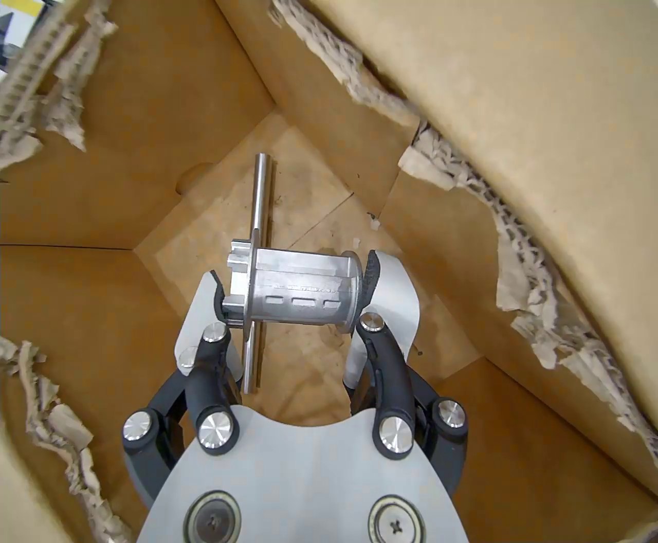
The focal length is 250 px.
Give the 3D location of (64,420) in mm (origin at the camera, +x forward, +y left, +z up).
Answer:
(131, 138, -85)

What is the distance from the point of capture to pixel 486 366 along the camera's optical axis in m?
0.194

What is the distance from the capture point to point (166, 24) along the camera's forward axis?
0.120 meters

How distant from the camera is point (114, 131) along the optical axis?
151 millimetres

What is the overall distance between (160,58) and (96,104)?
1.72 inches

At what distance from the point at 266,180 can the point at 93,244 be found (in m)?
0.166

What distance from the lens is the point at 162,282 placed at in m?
0.262

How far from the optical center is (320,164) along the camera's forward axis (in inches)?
8.85

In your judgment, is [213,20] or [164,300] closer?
[213,20]

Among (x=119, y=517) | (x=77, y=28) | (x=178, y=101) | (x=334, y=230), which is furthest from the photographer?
(x=334, y=230)

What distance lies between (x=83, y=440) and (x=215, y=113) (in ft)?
0.761

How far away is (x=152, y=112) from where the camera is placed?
0.516 feet

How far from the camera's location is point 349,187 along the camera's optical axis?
218 mm

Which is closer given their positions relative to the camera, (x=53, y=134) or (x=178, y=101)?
(x=53, y=134)

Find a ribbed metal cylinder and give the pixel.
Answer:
(299, 298)

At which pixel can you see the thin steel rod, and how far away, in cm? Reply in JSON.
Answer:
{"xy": [262, 184], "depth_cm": 22.2}

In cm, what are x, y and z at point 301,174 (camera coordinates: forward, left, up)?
(22.9, 1.1, 8.7)

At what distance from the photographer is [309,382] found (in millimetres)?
237

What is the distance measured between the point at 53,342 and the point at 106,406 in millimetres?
54
